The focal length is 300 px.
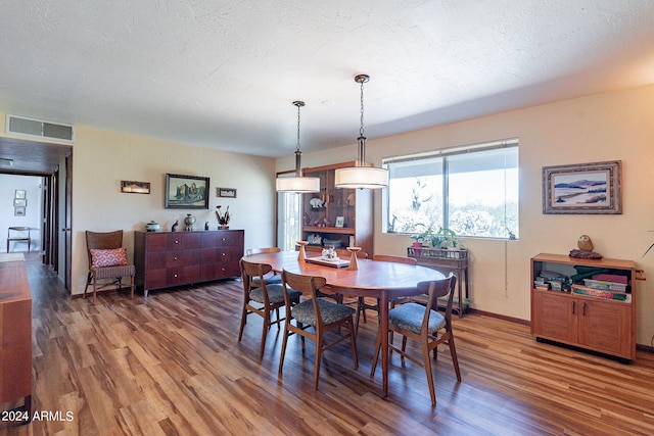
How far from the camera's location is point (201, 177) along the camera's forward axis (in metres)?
5.61

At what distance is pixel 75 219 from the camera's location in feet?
14.5

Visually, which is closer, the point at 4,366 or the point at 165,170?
the point at 4,366

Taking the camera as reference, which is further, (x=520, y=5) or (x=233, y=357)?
(x=233, y=357)

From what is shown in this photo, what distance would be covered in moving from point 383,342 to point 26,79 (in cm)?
385

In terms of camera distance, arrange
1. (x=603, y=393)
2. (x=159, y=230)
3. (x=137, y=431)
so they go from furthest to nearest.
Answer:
(x=159, y=230) > (x=603, y=393) > (x=137, y=431)

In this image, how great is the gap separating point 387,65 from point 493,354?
8.85 ft

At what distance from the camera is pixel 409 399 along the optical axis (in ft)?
6.86

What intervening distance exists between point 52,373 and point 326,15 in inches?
130

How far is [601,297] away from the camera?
8.88 ft

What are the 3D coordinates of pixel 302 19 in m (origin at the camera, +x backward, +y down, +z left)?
(-1.92, -1.25, 0.15)

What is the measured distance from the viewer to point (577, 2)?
1749mm

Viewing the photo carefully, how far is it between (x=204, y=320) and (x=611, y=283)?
13.5ft

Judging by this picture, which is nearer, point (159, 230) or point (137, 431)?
point (137, 431)

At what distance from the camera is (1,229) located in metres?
8.69

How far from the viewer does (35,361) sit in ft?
8.34

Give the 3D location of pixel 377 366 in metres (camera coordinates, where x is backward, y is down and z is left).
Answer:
(-2.56, 1.25, -0.43)

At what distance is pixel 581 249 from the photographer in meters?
3.06

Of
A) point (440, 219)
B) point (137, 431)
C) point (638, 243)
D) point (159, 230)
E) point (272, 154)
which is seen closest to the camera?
point (137, 431)

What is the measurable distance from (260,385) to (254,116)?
9.87 feet

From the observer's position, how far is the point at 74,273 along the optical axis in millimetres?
4449

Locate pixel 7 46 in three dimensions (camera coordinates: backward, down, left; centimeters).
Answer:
(-221, -125, 232)

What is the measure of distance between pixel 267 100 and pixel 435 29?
73.9 inches
